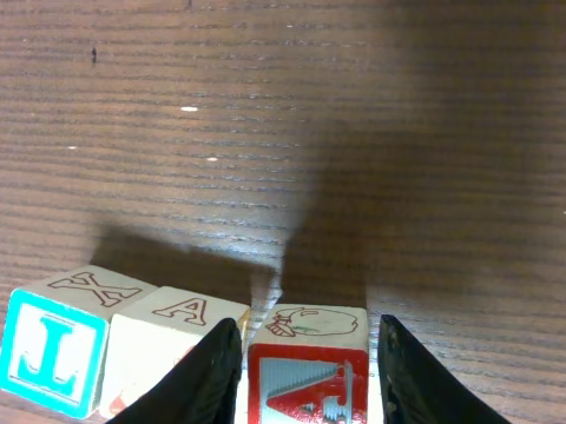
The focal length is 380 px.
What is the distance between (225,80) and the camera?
12.2cm

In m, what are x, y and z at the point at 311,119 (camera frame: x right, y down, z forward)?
(0.009, -0.028, 0.117)

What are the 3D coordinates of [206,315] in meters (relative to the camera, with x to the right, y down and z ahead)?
(-0.022, 0.030, 0.111)

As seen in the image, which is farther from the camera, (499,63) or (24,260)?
(24,260)

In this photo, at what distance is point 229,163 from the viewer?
0.405 feet

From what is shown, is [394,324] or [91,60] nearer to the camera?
[394,324]

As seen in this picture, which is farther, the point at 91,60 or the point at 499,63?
the point at 91,60

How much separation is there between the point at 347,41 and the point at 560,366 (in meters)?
0.116

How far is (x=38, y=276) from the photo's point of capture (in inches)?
5.52

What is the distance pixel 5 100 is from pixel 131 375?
0.348ft

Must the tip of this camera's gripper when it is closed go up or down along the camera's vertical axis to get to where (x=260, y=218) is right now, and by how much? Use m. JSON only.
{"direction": "up", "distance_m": 0.032}

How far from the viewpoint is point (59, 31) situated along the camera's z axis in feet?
0.432

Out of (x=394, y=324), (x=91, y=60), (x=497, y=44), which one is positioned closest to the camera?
(x=394, y=324)

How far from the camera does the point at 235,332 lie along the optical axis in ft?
0.292

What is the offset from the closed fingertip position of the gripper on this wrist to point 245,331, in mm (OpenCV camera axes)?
(-16, 4, 29)

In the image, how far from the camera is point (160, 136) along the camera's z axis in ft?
0.418

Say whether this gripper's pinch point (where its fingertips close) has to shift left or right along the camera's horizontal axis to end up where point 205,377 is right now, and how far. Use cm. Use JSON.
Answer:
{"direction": "left", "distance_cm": 1.8}

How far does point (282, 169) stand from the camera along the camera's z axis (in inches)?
4.74

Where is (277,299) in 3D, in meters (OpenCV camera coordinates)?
(-0.002, 0.028, 0.123)

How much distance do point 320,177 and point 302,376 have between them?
0.058 metres

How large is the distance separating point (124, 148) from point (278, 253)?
0.205ft

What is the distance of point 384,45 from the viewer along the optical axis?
0.367 feet

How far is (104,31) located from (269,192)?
7.7 cm

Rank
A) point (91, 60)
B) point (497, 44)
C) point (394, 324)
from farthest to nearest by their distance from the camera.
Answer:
1. point (91, 60)
2. point (497, 44)
3. point (394, 324)

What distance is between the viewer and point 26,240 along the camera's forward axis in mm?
140

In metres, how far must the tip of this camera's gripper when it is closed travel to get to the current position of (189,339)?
0.029

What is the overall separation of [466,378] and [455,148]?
0.070 meters
